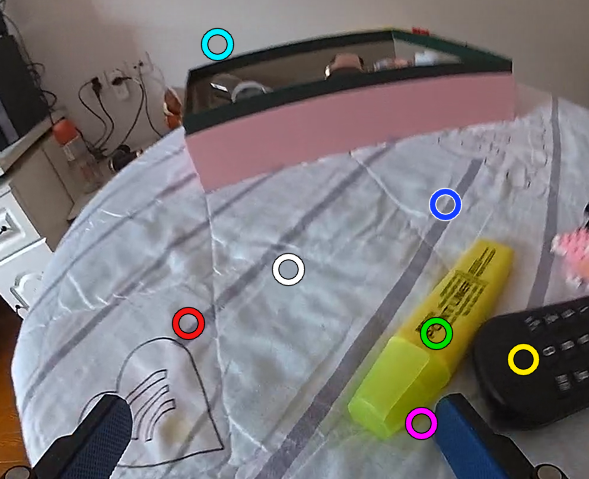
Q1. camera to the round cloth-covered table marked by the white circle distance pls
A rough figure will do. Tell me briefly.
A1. Depth: 176 mm.

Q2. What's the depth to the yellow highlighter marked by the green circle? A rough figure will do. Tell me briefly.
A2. 116 mm from the camera.

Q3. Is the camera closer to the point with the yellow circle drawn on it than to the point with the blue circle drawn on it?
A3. yes

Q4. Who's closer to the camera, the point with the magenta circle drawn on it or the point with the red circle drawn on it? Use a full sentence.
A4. The point with the magenta circle drawn on it, it seems.

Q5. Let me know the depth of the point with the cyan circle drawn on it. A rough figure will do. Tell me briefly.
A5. Maybe 1164 mm.

